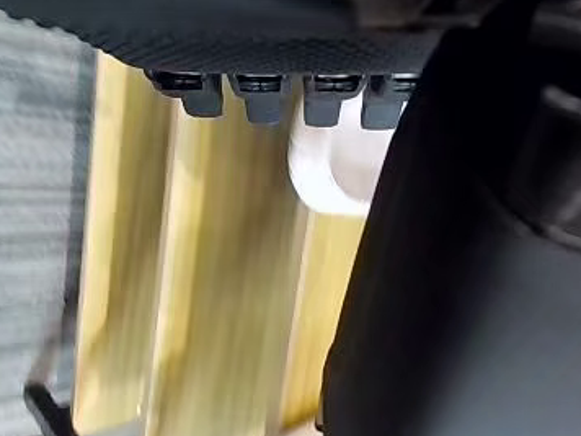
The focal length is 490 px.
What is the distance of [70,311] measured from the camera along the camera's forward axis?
0.706 meters

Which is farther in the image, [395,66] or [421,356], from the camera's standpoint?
[395,66]

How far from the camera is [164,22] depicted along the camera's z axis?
62mm

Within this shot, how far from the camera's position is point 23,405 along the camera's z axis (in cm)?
69.6

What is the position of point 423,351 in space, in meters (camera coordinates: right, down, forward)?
(0.014, 0.014, 0.050)

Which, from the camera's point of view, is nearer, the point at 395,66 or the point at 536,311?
the point at 536,311

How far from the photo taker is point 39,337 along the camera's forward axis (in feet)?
2.251

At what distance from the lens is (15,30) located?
569 millimetres

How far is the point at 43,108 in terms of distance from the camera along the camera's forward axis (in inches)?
24.09

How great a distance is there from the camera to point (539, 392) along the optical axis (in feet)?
0.158

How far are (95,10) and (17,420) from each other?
0.786m

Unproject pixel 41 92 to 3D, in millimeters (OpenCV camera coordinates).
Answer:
(-311, -158, 605)

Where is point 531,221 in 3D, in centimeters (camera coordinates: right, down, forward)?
(2.1, 0.0, 4.2)

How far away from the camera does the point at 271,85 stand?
12.0 cm

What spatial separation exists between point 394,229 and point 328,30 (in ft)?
0.089

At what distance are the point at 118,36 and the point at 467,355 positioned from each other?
0.198ft

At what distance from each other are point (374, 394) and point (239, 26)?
0.157 feet

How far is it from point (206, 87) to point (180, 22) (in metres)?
0.054

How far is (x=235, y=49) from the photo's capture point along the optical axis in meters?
0.072
